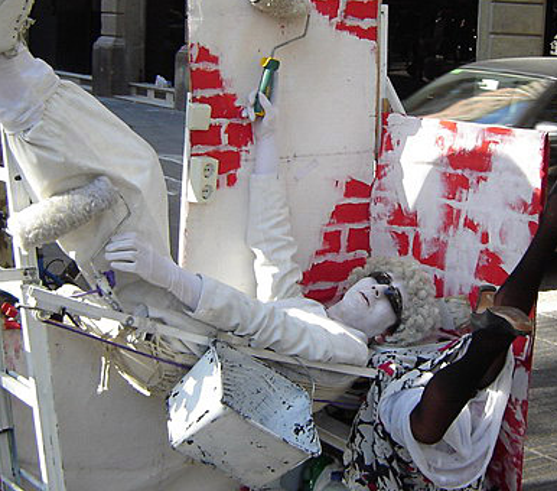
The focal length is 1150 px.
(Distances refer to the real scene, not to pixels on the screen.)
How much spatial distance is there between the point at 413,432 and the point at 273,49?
1418 millimetres

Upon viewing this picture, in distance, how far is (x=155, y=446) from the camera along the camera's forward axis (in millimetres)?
3663

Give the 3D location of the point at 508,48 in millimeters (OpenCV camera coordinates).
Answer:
(3132, -2682, 15675)

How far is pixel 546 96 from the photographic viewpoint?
26.6ft

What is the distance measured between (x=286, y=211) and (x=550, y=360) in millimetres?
2727

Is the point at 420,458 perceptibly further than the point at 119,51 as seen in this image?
No

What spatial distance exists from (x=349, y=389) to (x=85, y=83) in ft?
65.8

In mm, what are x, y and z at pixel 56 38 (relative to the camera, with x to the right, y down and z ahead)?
(-4670, -4366, 24053)

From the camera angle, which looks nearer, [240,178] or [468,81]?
[240,178]

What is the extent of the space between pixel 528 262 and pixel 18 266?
4.89 ft

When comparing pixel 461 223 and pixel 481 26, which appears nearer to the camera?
pixel 461 223

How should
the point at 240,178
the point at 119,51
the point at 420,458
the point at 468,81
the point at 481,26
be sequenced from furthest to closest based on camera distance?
the point at 119,51 → the point at 481,26 → the point at 468,81 → the point at 240,178 → the point at 420,458

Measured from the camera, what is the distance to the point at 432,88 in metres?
8.76

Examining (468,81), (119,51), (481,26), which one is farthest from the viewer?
(119,51)

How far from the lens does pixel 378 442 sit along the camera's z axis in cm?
347

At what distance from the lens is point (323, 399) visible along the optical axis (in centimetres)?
362

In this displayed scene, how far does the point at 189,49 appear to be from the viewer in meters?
3.76

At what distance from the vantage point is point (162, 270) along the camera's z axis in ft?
10.5

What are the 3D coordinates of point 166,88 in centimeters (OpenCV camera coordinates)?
(-196, -274, 2003)

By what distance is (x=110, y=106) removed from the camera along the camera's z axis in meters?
19.9

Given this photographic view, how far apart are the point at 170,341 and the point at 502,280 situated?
1135 millimetres

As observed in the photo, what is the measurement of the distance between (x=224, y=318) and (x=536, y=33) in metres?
13.3

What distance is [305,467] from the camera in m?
3.84
